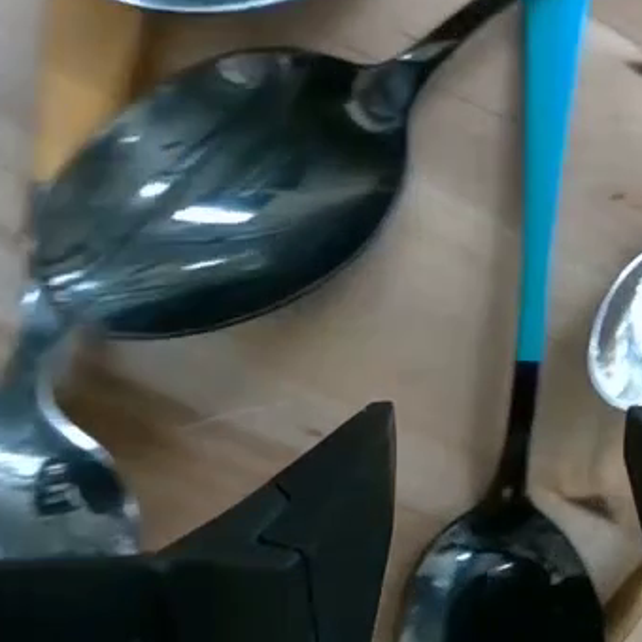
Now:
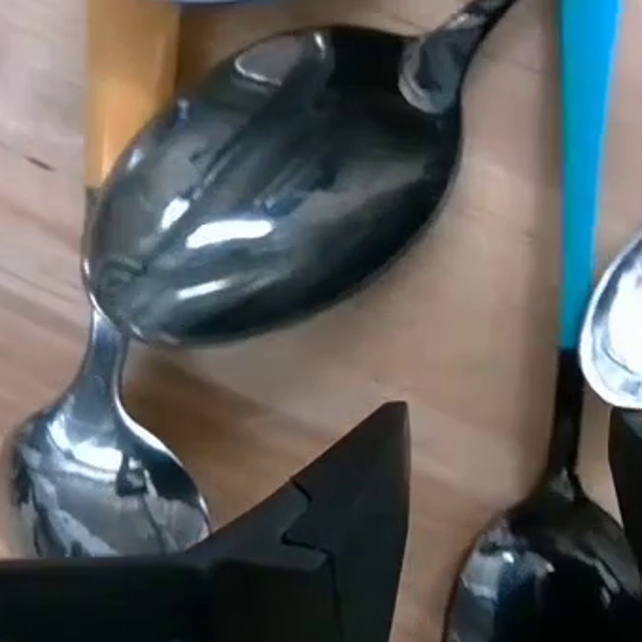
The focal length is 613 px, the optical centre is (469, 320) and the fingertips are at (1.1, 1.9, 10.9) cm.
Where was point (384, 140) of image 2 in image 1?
[340, 153]
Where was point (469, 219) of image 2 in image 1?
[411, 238]
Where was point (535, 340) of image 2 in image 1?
[481, 354]
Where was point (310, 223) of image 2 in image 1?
[280, 218]
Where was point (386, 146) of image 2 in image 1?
[342, 158]
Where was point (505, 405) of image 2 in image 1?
[453, 415]
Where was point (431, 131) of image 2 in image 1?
[383, 149]
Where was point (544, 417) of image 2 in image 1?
[496, 428]
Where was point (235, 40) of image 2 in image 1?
[197, 53]
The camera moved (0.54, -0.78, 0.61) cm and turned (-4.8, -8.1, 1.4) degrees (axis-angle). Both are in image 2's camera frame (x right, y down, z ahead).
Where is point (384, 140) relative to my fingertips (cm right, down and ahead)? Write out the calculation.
Match in image 1: (340, 153)
Lens distortion: small
Without the rotation = (340, 153) rotated by (4.8, 8.1, -1.4) degrees = (422, 103)
Disparity in x = 422 - 384 = 38 px
Pixels from centre = 422 - 469 = -47 px
Depth = (focal length * move right - pixels from centre * move ahead) / disparity = (613 * 0.54 - (-47) * 0.61) / 38 = (331.02 - (-28.67)) / 38 = 359.69 / 38 = 9.5 cm
Right of the camera = (x - centre x) * depth / focal length = (384 - 469) * 9.5 / 613 = -1.3 cm
Down from the camera = (y - centre y) * depth / focal length = (140 - 320) * 9.5 / 613 = -2.8 cm
Offset = (right, down, depth) - fingertips = (-1.3, -2.8, 9.5) - (1.1, 1.9, 10.9) = (-2.4, -4.7, -1.4) cm
Between the fingers? no
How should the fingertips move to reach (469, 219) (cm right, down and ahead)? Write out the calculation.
Match in image 1: (411, 238)
Lens distortion: small
Without the rotation = (411, 238) rotated by (4.8, 8.1, -1.4) degrees = (495, 186)
Disparity in y = 186 - 219 = -33 px
Pixels from centre = 186 - 320 = -134 px
Depth = (focal length * move down - pixels from centre * move ahead) / disparity = (613 * (-0.78) - (-134) * 0.61) / (-33) = (-478.14 - (-81.74)) / (-33) = -396.4 / (-33) = 12.0 cm
Right of the camera = (x - centre x) * depth / focal length = (469 - 469) * 12.0 / 613 = 0.0 cm
Down from the camera = (y - centre y) * depth / focal length = (219 - 320) * 12.0 / 613 = -2.0 cm
Offset = (right, down, depth) - fingertips = (0.0, -2.0, 12.0) - (1.1, 1.9, 10.9) = (-1.1, -3.9, 1.1) cm
Between the fingers? no
